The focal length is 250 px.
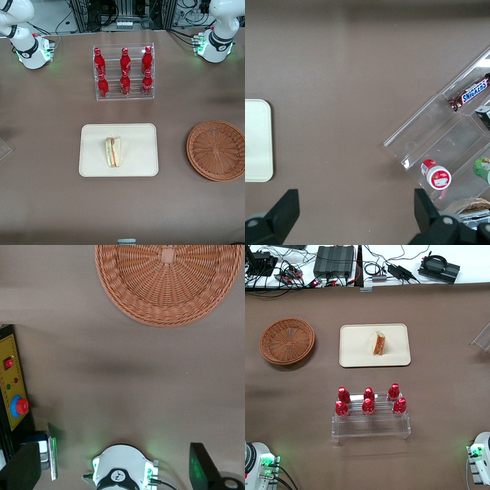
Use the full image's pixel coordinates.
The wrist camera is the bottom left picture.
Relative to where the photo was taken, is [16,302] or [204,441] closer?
[16,302]

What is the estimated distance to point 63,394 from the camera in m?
0.727

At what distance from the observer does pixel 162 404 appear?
0.697 meters

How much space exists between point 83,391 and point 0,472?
599 mm

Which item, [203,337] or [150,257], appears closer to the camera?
[150,257]

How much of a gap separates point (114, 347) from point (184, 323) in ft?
0.629

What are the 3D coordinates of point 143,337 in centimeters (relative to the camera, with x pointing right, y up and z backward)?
(5.3, 7.5, -62.9)

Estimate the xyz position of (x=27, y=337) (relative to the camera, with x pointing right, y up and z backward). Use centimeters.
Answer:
(-24.8, 7.9, -67.2)

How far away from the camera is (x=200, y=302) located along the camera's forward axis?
54.5cm

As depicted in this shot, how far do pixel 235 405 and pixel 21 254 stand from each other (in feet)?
2.138

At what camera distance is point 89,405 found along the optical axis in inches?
28.74

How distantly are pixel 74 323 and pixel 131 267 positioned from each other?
19.7 cm

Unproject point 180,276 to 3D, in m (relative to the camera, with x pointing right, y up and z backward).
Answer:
(0.128, 0.202, -0.550)

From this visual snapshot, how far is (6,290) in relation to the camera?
2.066 ft

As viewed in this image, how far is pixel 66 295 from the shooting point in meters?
0.613

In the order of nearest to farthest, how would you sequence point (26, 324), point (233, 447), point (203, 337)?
point (203, 337) < point (26, 324) < point (233, 447)

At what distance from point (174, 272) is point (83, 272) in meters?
0.207

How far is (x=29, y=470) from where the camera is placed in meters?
0.137

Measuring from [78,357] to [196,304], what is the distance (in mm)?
325

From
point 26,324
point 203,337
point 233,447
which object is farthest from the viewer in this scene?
point 233,447

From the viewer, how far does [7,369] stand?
63.3cm

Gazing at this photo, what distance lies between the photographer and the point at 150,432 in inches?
29.11
